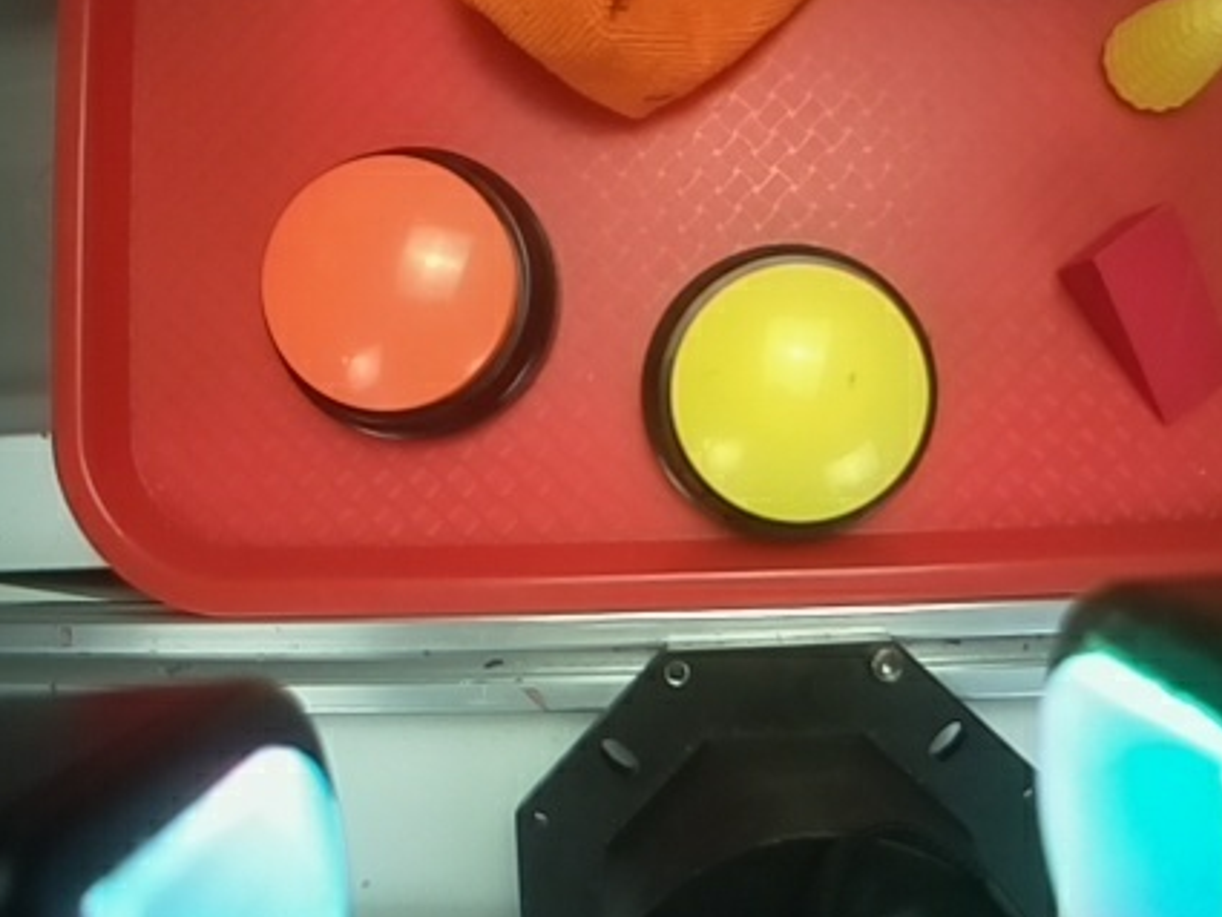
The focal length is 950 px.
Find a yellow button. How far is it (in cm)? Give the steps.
Pixel: (789, 389)
Opposite edges: (792, 248), (792, 536)
Size in pixels = 536 - 248 = 288 px
Real size: about 7.8 cm
Depth = focal length * real size / size in pixels = 950 * 7.8 / 288 = 25.7 cm
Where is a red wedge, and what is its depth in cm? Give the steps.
Pixel: (1154, 311)
Opposite edges: (1110, 350), (1203, 281)
Size in pixels = sqrt((1203 - 1110)^2 + (350 - 281)^2) = 116 px
Real size: about 3.5 cm
Depth = focal length * real size / size in pixels = 950 * 3.5 / 116 = 28.7 cm
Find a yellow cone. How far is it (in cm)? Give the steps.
Pixel: (1171, 47)
Opposite edges: (1152, 4), (1204, 91)
Size in pixels = sqrt((1204 - 1152)^2 + (91 - 4)^2) = 101 px
Real size: about 3.0 cm
Depth = focal length * real size / size in pixels = 950 * 3.0 / 101 = 28.2 cm
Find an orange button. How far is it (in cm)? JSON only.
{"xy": [395, 283], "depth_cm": 24.9}
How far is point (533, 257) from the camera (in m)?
0.260
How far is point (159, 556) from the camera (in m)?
0.267
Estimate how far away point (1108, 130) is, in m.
0.290
